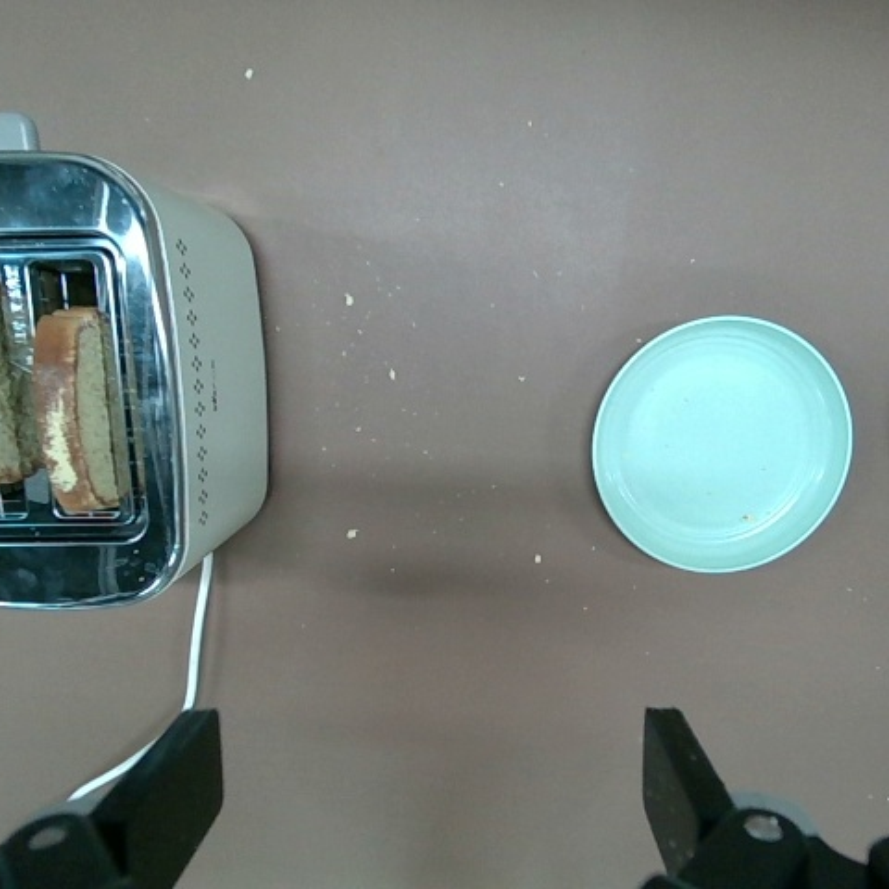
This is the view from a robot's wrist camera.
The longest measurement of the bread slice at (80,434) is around 99 millimetres.
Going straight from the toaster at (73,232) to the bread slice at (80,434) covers 108 millimetres.
